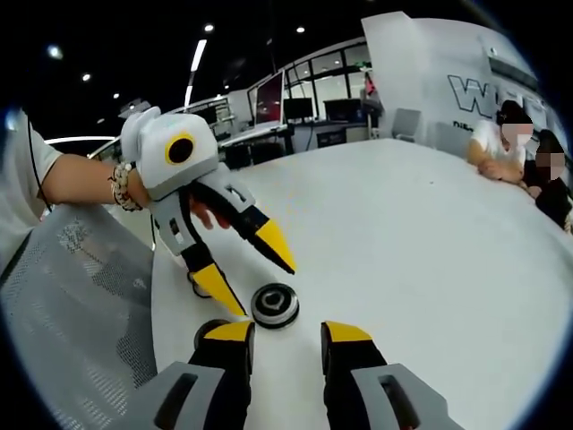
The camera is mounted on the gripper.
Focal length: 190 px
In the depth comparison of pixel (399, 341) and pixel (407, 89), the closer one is pixel (399, 341).
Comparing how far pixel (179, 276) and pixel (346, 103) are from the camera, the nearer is pixel (179, 276).
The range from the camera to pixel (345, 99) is 255.6 cm.
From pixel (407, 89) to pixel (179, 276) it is 257.6 cm.
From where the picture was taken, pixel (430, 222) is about 23.6 cm away.
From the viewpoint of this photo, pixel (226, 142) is 59.7 cm away.
